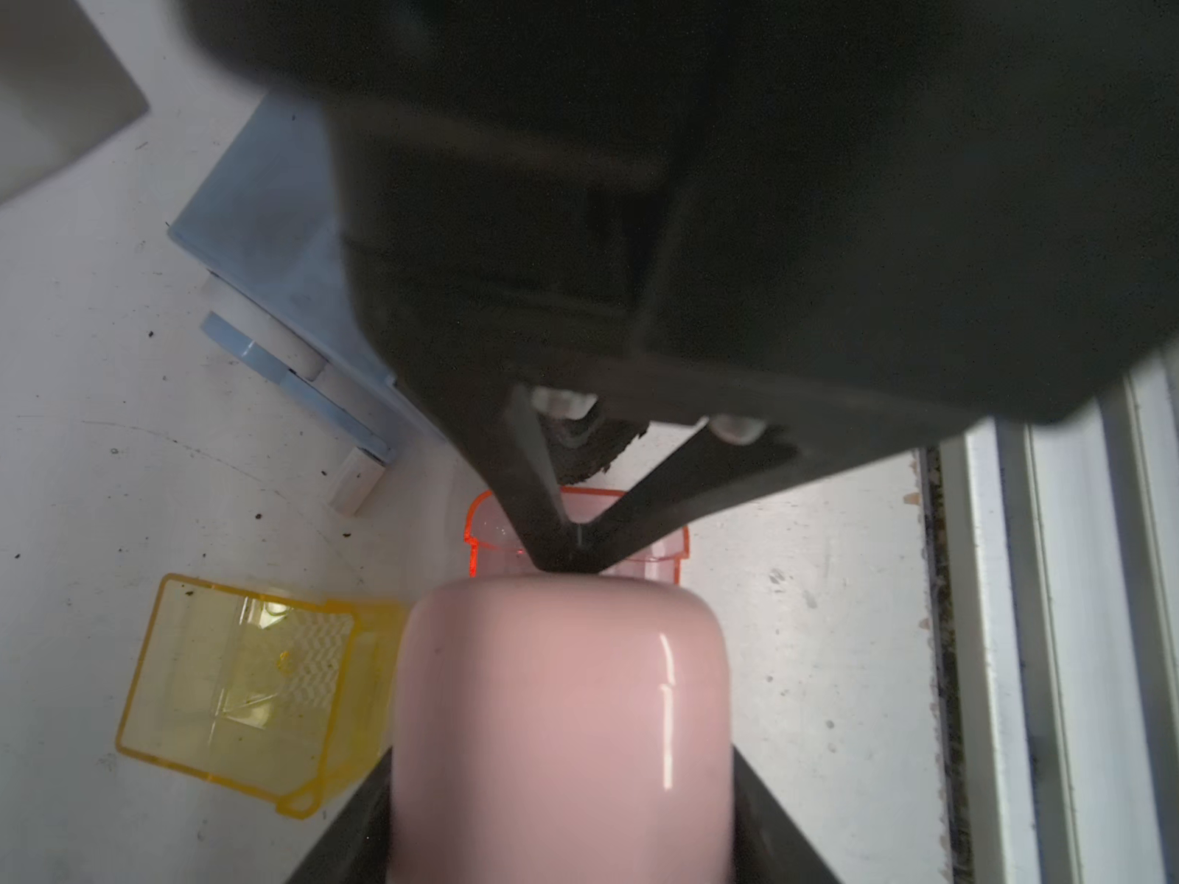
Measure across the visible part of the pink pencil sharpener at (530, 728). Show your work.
Actual span ≈ 5.3 cm
Opposite edges: (391, 728), (730, 728)
Span in pixels = 730 - 391 = 339 px
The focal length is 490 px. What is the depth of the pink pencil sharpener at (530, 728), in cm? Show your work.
Depth = focal length × actual span / span in pixels = 490 × 5.3 / 339 = 7.7 cm
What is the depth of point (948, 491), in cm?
14.8
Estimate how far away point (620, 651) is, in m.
0.07
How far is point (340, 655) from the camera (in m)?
0.15
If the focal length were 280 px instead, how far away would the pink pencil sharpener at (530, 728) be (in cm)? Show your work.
Depth = focal length × actual span / span in pixels = 280 × 5.3 / 339 = 4.4 cm
